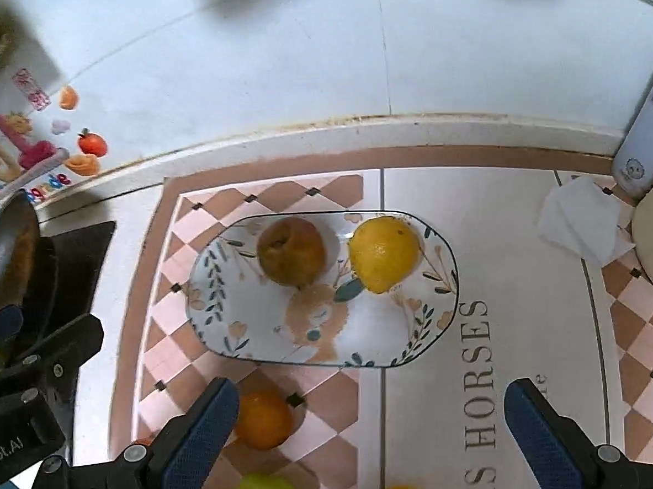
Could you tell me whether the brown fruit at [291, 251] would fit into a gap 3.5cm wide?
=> Nope.
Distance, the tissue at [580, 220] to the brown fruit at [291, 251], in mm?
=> Around 316mm.
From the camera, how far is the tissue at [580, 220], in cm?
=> Around 33.3cm.
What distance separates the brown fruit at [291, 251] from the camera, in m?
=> Around 0.296m.
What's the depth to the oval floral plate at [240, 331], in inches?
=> Around 12.9in.
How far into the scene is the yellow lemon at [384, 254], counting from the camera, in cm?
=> Around 29.1cm.
